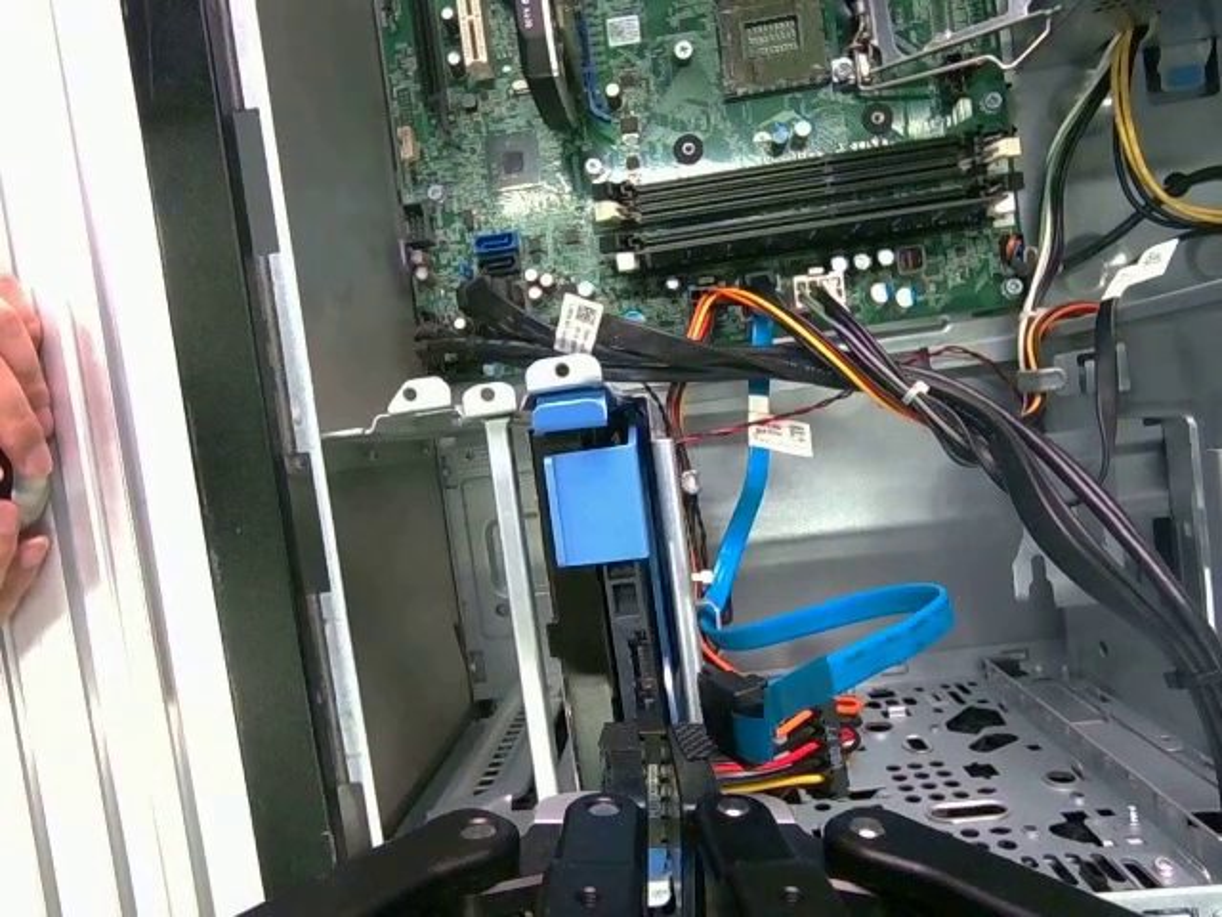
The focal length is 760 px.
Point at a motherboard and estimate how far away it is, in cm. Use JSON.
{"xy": [625, 153], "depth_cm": 30.8}
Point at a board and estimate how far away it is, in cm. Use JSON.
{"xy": [489, 172], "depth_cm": 31.3}
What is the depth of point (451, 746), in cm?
29.2
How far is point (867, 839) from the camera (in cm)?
9.8
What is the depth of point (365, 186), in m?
0.276
